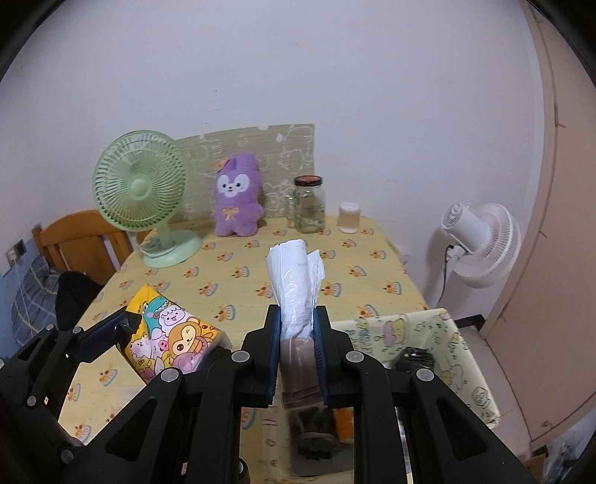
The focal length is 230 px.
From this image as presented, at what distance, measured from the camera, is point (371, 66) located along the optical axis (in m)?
0.449

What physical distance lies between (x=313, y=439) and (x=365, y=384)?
0.514 feet

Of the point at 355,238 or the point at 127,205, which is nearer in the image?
the point at 127,205

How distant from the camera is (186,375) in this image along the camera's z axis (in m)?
0.070

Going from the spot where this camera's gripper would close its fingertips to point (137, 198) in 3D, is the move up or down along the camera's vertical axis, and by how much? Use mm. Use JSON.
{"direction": "up", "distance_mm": 146}

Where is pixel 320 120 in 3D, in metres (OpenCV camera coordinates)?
(0.065, -0.365, 0.543)

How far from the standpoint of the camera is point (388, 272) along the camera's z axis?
437 millimetres

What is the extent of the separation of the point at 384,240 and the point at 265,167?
379 millimetres

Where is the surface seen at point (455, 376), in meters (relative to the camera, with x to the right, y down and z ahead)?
(0.161, 0.123, 0.167)

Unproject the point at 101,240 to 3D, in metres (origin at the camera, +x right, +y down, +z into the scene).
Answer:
(-0.792, -0.060, 0.682)

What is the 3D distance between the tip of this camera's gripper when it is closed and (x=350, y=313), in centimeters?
24.5

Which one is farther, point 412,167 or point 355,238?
point 412,167

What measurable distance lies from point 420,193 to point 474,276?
0.317 m

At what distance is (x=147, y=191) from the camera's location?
0.364 meters

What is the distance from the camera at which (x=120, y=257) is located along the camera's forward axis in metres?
0.718

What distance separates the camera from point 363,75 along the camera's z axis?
467mm

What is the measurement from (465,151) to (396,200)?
1.071ft

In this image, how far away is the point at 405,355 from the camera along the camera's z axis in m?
0.212

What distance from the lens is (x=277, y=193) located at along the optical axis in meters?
0.652

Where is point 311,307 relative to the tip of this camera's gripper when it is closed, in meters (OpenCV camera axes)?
(0.007, -0.010, -0.014)

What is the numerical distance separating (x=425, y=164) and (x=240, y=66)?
0.617 m

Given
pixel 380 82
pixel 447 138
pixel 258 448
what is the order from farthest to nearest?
pixel 447 138, pixel 380 82, pixel 258 448

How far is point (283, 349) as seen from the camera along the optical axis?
10.1 centimetres

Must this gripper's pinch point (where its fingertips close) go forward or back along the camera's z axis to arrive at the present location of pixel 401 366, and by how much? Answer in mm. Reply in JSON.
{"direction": "forward", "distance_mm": 72}

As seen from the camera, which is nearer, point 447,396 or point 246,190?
point 447,396

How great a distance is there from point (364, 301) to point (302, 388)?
304 millimetres

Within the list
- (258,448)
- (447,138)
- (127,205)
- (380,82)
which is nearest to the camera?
(258,448)
